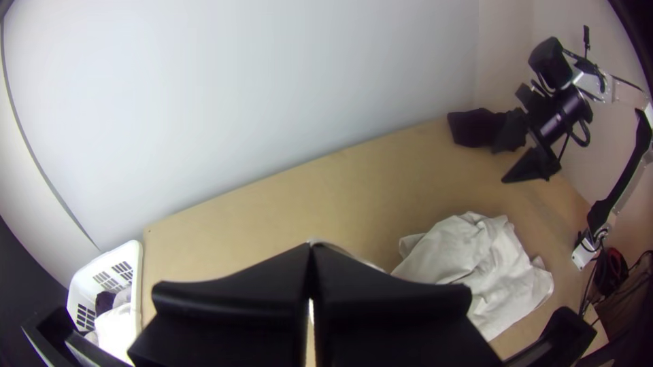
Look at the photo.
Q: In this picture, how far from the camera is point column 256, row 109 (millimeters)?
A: 615mm
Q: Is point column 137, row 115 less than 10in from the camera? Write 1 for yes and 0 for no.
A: 0
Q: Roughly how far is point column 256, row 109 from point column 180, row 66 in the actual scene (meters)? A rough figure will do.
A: 0.25m
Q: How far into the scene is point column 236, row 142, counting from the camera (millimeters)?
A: 646mm
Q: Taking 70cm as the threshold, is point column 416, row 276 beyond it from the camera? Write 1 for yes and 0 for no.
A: 0
